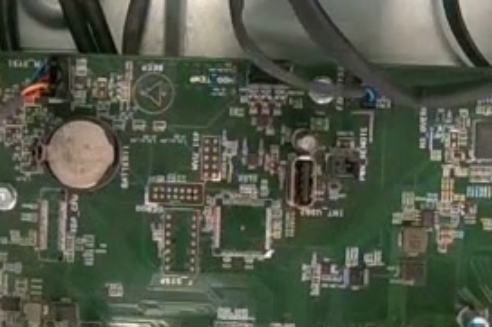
If you stood where the camera is, facing the same way, which way, left or right, would you turn your head to look straight at the coin battery at 80,150?
Answer: Left.
In an upside-down mirrored copy of this picture, flipped only top to bottom, which half holds the coin battery at 80,150: right or left?
Answer: Left.
